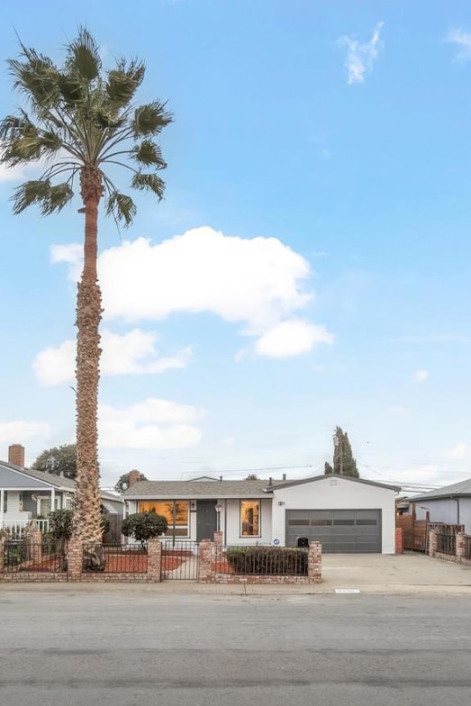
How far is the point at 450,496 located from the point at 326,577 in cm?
1475

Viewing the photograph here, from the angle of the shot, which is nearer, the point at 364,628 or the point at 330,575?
the point at 364,628

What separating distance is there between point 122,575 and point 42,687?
38.1 ft

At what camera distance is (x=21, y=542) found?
2047 cm

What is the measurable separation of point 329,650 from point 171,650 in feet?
7.40

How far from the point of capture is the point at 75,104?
69.2ft

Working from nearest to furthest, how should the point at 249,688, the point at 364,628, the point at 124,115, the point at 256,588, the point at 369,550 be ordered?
the point at 249,688, the point at 364,628, the point at 256,588, the point at 124,115, the point at 369,550

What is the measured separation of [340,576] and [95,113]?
51.3 ft

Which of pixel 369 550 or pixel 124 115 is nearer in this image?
pixel 124 115

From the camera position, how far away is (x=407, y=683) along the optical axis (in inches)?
323

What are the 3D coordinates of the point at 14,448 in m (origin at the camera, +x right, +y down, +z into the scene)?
(-12.58, 5.48, 40.57)

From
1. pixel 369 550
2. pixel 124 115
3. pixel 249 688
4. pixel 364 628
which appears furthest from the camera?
pixel 369 550

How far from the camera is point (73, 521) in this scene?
20.9 metres

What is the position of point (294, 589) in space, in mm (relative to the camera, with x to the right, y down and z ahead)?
(1559, 6202, 18502)

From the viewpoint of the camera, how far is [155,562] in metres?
19.2

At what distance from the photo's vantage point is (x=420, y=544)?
111 feet

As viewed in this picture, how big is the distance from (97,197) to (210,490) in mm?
16480

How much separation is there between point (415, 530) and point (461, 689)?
28.2 meters

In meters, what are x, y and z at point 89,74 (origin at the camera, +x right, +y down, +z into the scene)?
(-4.35, -8.31, 21.32)

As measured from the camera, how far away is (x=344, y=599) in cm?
1683

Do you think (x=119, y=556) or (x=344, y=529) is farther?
(x=344, y=529)

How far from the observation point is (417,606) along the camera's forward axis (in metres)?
15.4

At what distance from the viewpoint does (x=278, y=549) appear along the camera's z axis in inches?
781
